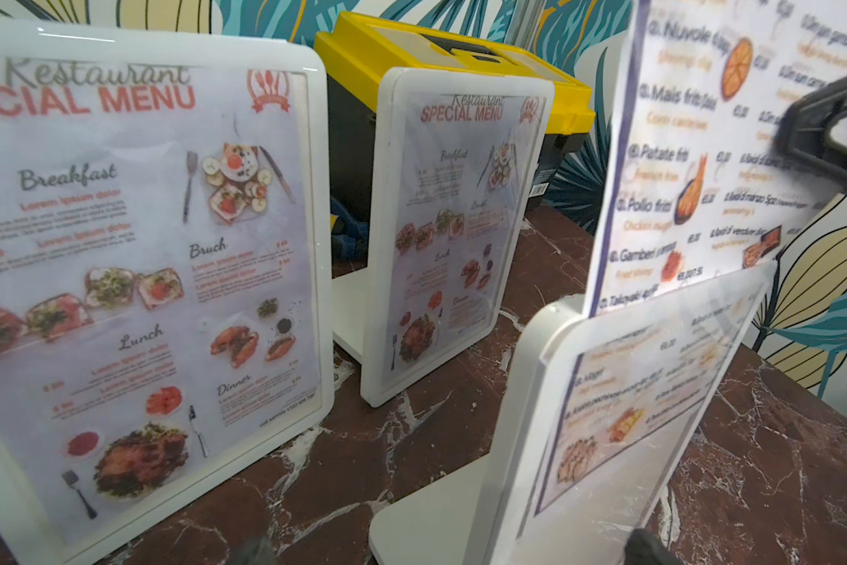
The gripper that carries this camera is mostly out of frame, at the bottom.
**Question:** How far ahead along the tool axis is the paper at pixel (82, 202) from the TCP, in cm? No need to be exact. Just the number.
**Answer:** 9

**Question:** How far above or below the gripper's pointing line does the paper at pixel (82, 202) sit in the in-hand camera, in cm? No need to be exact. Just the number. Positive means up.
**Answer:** 5

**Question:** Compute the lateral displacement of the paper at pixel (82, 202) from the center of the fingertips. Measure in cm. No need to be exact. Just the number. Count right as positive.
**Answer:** -14

